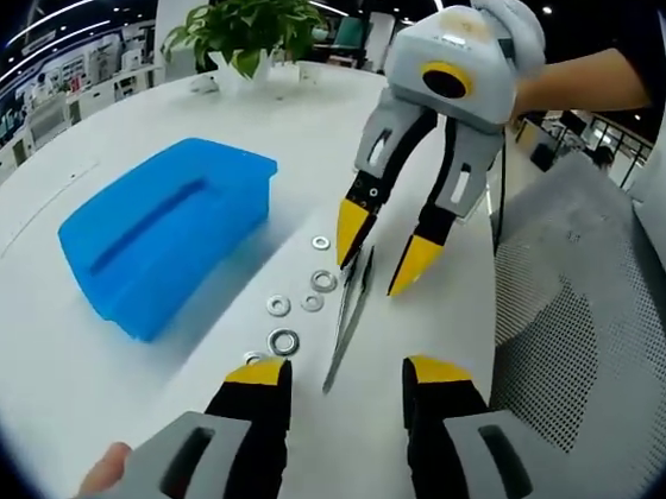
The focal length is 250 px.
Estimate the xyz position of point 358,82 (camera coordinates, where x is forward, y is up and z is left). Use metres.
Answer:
(0.908, 0.719, -0.101)

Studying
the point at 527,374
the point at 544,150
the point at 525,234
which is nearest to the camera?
the point at 527,374

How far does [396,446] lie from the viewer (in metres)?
0.108

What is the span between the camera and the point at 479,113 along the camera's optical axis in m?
0.103

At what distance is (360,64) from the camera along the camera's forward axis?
148.0 centimetres

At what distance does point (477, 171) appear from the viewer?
5.21 inches

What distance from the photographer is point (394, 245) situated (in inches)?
8.79

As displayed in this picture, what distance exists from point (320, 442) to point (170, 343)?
109 mm

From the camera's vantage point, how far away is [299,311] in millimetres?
164

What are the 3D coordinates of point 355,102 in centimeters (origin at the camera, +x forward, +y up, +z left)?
(58.7, 39.1, -5.4)

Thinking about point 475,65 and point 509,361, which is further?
point 509,361

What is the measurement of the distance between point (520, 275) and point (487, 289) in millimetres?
89

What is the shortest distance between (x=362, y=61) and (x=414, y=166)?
167.2cm

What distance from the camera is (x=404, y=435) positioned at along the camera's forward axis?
0.370ft

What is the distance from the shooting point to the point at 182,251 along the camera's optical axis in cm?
13.3

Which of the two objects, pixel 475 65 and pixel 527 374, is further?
pixel 527 374

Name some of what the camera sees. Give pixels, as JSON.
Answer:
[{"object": "potted plant", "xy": [251, 21]}]

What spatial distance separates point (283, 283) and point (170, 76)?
8.665 feet
